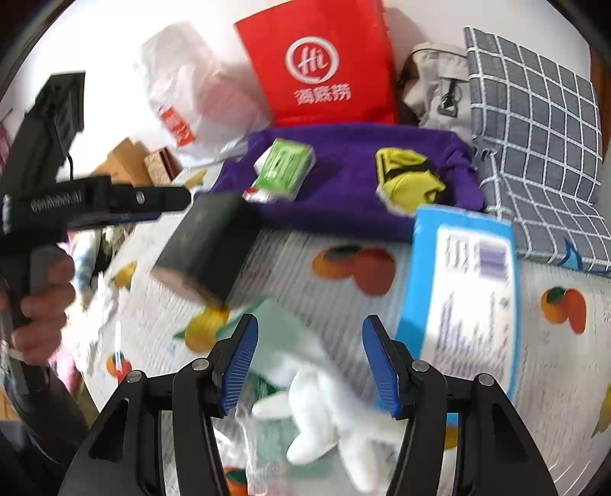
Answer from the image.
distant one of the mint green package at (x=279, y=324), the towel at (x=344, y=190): the towel
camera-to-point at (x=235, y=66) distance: 38.8 centimetres
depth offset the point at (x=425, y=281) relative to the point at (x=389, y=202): -8.7 centimetres
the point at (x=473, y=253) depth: 13.7 centimetres
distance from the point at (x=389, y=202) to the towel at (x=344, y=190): 7.6 centimetres
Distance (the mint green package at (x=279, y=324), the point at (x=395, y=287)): 10.8 centimetres
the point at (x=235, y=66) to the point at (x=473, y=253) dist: 58.7 centimetres
